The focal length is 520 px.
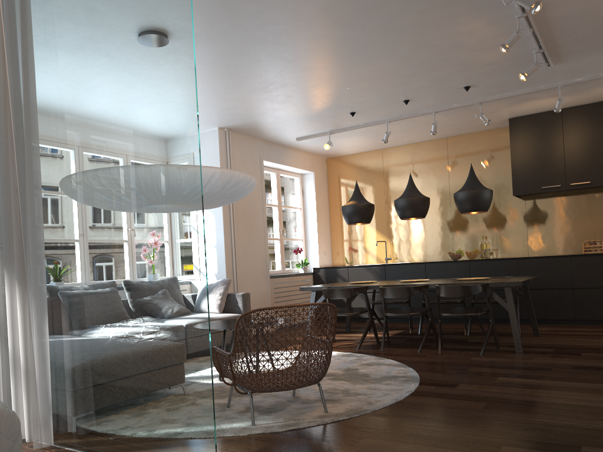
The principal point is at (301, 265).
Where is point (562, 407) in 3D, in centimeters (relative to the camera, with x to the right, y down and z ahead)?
(157, 86, 315)

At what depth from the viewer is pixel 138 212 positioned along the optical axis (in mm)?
2518

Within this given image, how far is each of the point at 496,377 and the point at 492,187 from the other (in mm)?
4393

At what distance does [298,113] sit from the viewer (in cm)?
633

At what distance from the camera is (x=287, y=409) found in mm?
3402

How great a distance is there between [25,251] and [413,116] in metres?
5.11

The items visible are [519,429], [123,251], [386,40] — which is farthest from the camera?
[386,40]

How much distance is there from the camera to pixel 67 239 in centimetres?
283

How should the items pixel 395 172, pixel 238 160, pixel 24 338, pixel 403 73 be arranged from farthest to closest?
pixel 395 172
pixel 238 160
pixel 403 73
pixel 24 338

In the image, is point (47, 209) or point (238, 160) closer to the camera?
point (47, 209)

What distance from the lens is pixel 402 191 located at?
8.43m

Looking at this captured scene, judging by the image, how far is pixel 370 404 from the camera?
11.2 feet

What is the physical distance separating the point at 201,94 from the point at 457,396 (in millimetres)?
3918

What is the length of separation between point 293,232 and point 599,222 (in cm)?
4943

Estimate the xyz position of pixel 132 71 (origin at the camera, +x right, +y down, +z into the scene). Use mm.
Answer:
(-817, -935, 2513)

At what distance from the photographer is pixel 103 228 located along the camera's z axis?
8.74 ft

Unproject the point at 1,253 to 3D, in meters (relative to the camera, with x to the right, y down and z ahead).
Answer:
(-0.89, -0.04, 1.55)

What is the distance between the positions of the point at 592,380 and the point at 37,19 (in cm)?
428

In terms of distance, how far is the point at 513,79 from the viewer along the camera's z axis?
18.1ft

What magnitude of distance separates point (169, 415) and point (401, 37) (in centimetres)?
352

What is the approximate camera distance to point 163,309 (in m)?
2.44

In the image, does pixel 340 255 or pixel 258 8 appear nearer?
pixel 258 8

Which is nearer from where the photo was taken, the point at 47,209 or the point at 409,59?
the point at 47,209
